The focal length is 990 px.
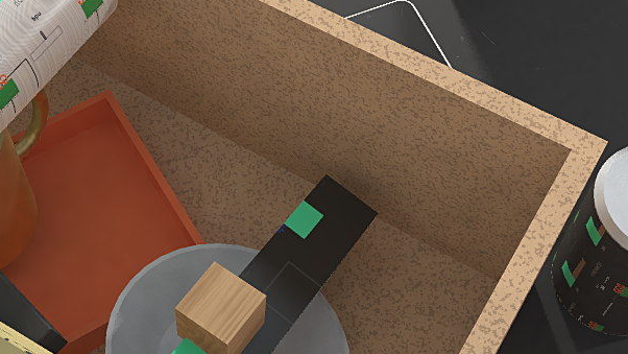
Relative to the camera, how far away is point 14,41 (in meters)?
0.49

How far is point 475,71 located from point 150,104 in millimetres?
229

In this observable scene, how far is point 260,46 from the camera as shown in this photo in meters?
0.55

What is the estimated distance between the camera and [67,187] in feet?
2.12

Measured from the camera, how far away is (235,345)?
48.2 centimetres

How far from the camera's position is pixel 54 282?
2.013 ft

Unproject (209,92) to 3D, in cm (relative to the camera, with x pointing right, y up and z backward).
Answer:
(-6.7, 5.4, -63.0)

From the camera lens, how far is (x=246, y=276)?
530 millimetres

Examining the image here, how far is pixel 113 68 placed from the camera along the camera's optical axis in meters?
0.68

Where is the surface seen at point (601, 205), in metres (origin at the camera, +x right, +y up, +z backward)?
(0.151, -0.015, -0.530)

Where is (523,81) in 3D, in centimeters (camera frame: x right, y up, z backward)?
(14.6, 6.6, -69.9)

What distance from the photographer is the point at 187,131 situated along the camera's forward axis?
672 millimetres

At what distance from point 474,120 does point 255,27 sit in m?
0.13

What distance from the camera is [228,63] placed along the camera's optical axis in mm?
586

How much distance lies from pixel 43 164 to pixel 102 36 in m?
0.10

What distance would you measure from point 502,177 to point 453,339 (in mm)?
126
